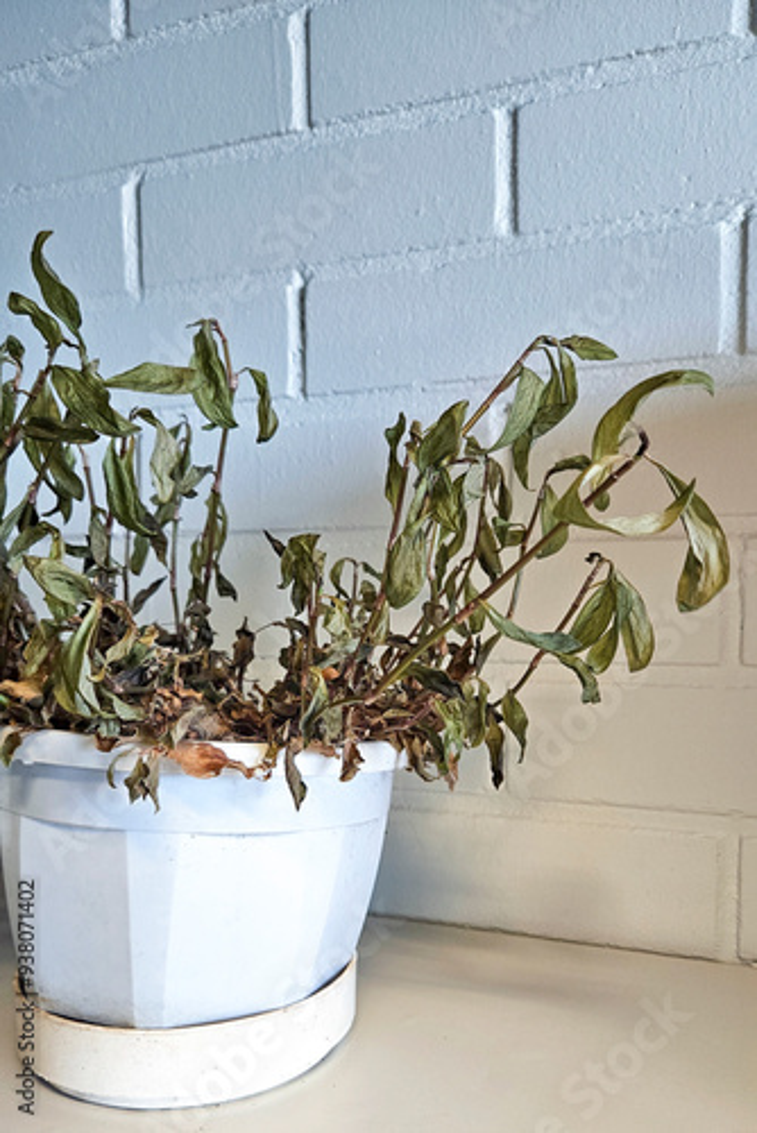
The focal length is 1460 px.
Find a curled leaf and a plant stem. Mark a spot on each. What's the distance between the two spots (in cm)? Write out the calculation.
Curled leaf: at (55, 286), depth ≈ 67.2 cm
Plant stem: at (218, 476), depth ≈ 75.6 cm
Offset in the image plane ≈ 10.5 cm
Depth offset = 75.6 - 67.2 = 8.4 cm
Distance = √(offset in the image plane² + depth offset²) = √(10.5² + 8.4²) = 13.4 cm
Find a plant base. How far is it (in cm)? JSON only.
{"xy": [189, 1052], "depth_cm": 66.3}
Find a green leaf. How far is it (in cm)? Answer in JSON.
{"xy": [699, 551], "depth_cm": 61.1}
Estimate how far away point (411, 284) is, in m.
0.93
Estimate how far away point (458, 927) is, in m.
0.92
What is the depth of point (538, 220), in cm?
89.8
